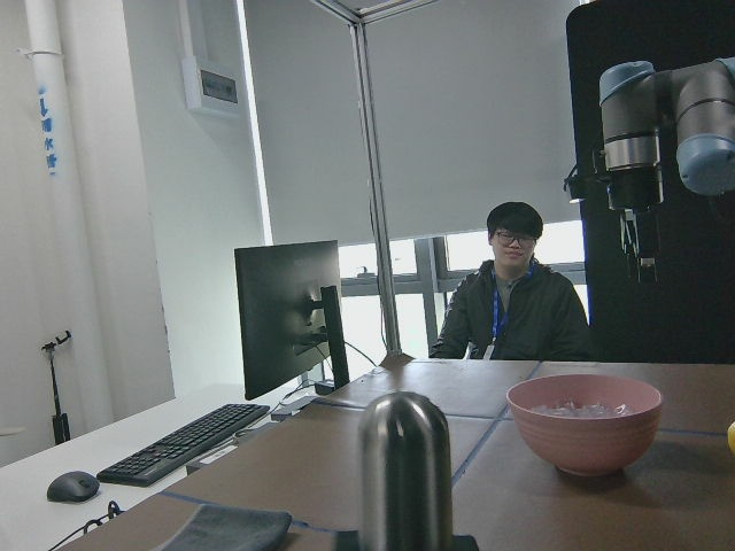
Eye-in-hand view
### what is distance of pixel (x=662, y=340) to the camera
around 201.9cm

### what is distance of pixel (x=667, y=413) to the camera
around 88.5cm

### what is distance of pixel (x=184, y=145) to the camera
around 247.8cm

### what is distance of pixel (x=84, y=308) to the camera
around 242.2cm

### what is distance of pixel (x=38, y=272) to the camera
around 243.2cm

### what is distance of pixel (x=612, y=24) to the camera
around 200.3cm

